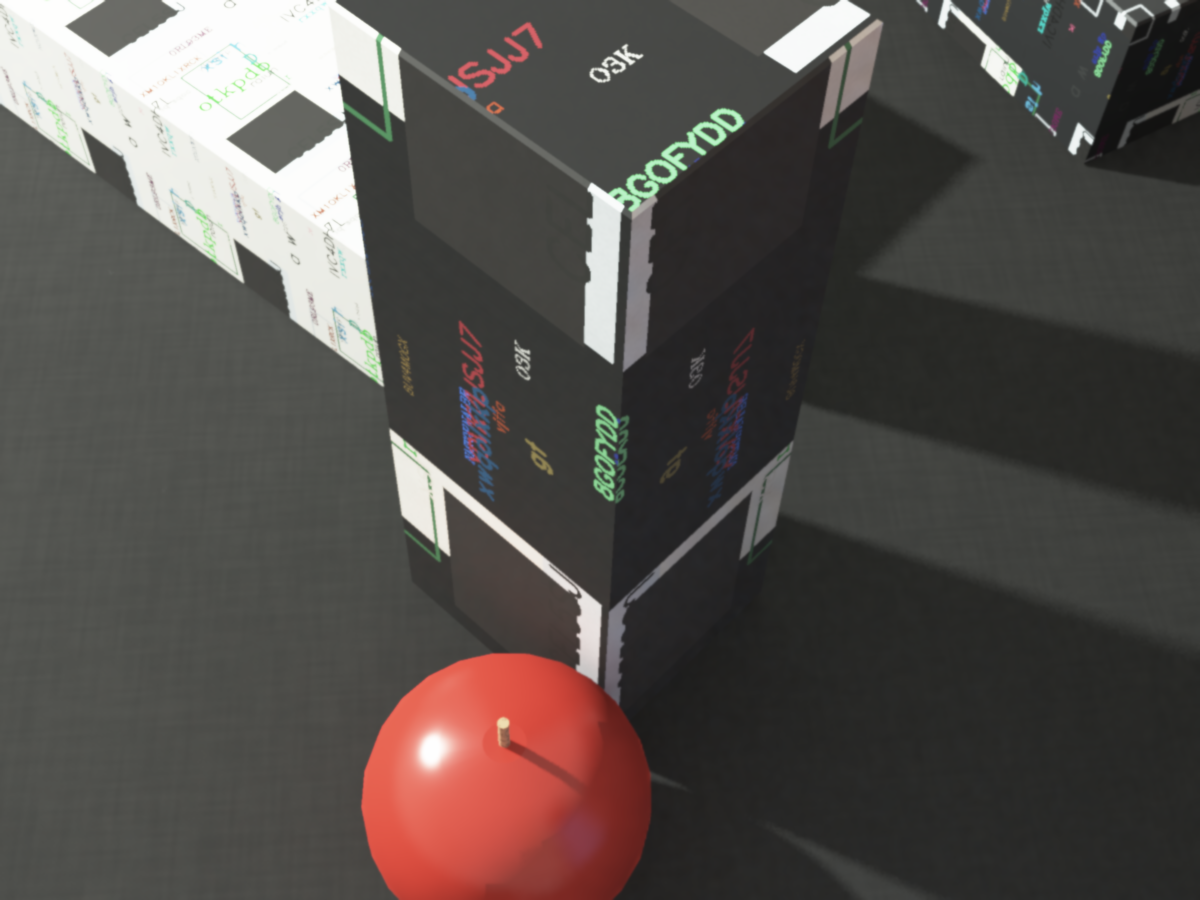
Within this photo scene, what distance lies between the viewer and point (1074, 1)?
51.9 centimetres

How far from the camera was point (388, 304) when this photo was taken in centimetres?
34.4

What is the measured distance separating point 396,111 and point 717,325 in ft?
0.238

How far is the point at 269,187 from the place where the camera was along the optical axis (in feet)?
1.488

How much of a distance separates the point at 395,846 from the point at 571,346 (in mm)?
131

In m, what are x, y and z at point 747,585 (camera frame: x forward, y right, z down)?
(0.437, 0.040, 0.037)

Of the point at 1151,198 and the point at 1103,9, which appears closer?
the point at 1103,9

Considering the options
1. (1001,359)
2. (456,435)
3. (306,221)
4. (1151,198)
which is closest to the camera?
(456,435)

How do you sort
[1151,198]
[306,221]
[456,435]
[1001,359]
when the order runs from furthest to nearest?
[1151,198]
[1001,359]
[306,221]
[456,435]

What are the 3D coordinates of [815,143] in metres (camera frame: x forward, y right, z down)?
(0.293, 0.039, -0.056)

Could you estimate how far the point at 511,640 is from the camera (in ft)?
1.382

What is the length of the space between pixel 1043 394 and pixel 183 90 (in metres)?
0.274

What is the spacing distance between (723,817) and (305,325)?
200mm

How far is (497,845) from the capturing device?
1.146ft

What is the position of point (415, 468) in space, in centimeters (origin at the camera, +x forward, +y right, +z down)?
(39.4, -4.5, 0.5)

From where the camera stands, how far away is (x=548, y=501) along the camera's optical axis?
34.8cm

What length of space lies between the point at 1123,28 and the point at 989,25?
0.216 ft

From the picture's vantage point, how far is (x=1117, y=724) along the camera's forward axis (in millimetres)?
432

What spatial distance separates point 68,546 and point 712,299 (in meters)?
0.237

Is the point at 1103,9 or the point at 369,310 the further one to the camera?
the point at 1103,9

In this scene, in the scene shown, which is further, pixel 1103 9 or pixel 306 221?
pixel 1103 9

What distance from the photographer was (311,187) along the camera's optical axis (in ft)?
1.489

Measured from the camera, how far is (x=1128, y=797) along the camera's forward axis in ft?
1.377
